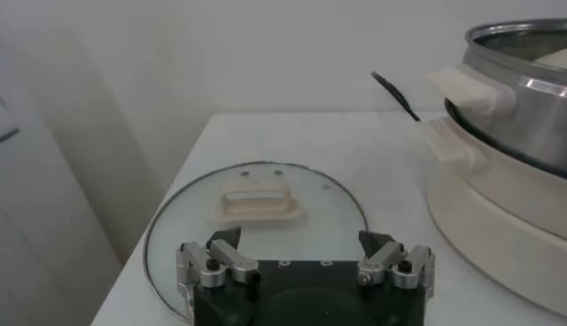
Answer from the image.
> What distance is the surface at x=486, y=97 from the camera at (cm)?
Approximately 24.6 centimetres.
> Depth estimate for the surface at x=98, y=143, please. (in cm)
Approximately 71.0 centimetres.
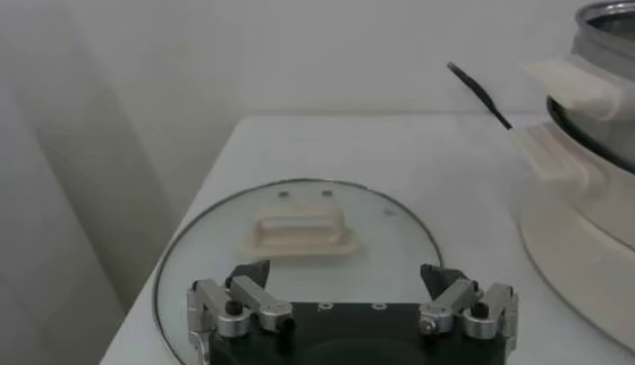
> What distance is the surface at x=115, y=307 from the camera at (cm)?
Approximately 77.0 centimetres.
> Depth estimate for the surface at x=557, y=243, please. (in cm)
Approximately 32.8 centimetres.
